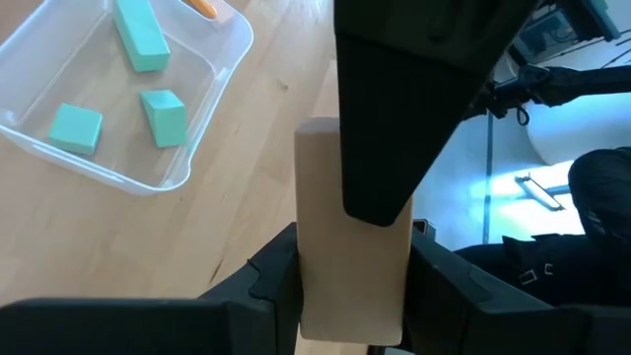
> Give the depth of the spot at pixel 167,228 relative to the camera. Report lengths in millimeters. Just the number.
313
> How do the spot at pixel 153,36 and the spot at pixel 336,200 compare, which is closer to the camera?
spot at pixel 336,200
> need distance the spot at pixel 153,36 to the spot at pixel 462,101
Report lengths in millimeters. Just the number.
337
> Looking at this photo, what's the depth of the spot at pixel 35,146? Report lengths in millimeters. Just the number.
221
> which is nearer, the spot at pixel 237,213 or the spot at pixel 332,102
spot at pixel 237,213
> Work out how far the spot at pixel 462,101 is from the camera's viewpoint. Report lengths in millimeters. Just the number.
56
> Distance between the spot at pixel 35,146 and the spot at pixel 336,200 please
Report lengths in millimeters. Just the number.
248
